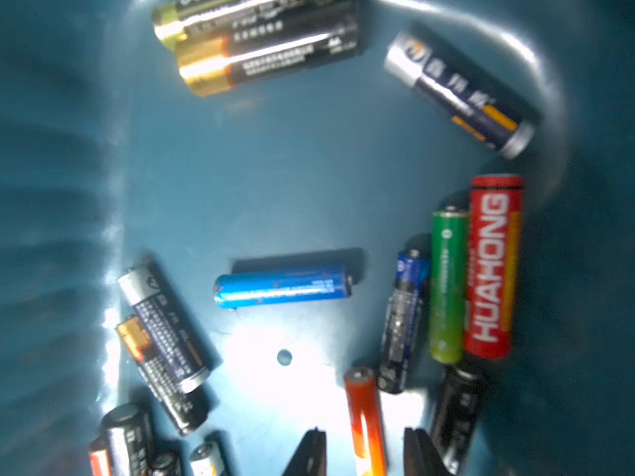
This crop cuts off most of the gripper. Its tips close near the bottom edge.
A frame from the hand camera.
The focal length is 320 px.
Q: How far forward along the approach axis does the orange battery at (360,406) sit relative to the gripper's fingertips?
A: ~1.2 centimeters
